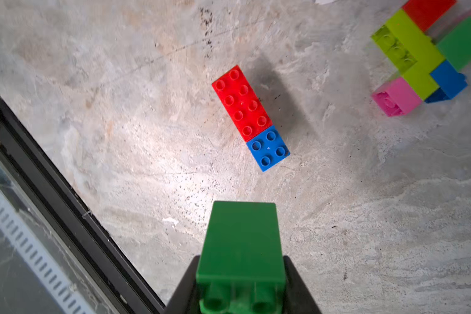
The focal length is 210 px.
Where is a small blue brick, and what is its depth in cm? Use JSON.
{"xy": [268, 148], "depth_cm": 20.3}
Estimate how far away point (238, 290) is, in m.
0.079
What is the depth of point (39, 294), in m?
0.297
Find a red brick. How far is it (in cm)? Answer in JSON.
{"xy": [240, 104], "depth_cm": 20.5}
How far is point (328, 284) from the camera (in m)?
0.264
